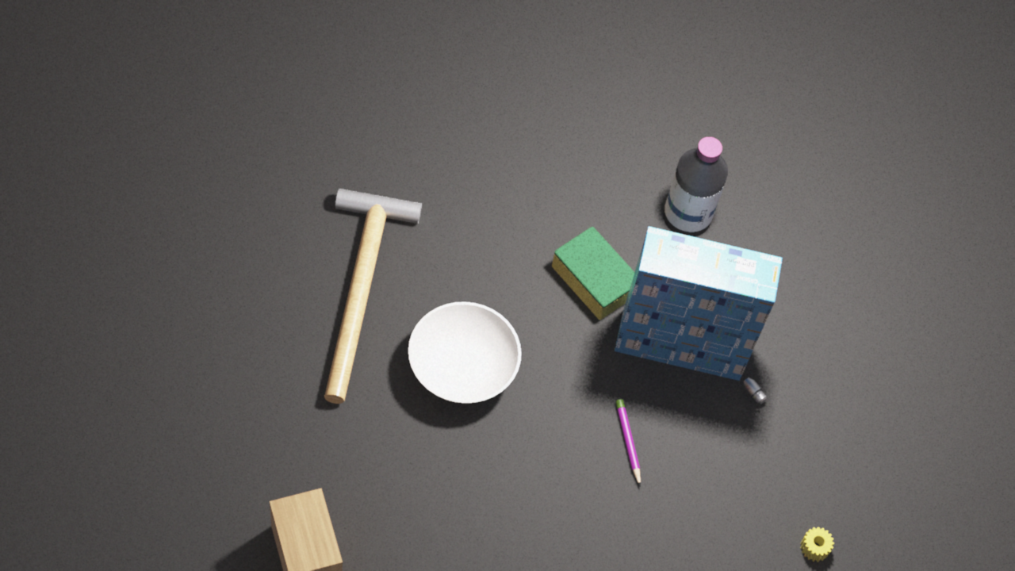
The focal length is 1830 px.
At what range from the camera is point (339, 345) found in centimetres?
228.4

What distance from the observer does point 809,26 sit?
262.3 cm

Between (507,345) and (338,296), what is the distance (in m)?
0.230

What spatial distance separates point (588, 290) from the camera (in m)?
2.335

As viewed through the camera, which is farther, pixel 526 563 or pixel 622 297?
pixel 622 297

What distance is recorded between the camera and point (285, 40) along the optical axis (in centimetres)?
253.1

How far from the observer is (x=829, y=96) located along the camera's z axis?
256.5 centimetres

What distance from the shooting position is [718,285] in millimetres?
2154

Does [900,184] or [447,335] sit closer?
[447,335]

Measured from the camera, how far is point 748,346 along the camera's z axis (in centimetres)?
225.5

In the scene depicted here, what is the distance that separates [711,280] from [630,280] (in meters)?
0.208

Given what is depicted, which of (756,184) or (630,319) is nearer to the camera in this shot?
(630,319)

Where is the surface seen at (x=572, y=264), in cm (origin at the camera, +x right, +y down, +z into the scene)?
(8.4, -2.7, 235.1)

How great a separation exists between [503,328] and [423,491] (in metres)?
0.234

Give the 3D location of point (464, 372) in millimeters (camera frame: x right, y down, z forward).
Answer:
(-54, 109, 2302)

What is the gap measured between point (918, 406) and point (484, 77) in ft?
2.422

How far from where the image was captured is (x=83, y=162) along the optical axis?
7.899 feet
